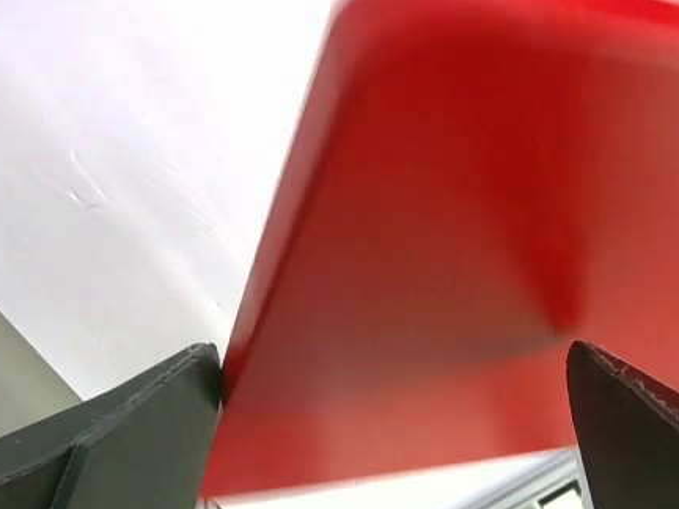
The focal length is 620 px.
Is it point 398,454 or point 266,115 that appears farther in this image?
point 266,115

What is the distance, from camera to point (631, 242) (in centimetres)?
13.7

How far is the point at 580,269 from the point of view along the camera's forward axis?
14.0cm

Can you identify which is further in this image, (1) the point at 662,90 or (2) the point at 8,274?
(2) the point at 8,274

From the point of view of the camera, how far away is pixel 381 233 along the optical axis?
0.12 meters

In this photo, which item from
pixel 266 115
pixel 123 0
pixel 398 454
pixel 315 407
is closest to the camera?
pixel 315 407

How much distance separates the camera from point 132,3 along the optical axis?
60.7 centimetres

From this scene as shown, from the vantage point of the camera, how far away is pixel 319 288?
124mm

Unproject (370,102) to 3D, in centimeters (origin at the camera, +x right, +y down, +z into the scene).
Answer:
(0.5, -2.3, 9.5)

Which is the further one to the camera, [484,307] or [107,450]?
[484,307]

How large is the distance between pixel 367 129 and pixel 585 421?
0.262 ft

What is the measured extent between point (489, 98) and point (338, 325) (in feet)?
0.20

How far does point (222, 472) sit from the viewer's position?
0.17 m

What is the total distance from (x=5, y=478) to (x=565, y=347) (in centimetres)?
13.6

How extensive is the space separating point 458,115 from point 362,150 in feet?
0.05

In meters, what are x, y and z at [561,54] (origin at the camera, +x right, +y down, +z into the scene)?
(0.035, -0.031, 0.094)

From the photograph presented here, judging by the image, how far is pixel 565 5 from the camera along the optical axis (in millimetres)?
92

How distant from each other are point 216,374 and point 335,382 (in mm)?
28

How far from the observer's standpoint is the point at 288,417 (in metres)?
0.15

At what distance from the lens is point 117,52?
0.62m

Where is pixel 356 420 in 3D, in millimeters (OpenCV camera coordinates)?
(5, 45, 165)

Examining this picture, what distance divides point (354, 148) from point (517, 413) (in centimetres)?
12.2

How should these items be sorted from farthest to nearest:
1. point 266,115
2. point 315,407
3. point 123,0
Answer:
point 266,115, point 123,0, point 315,407
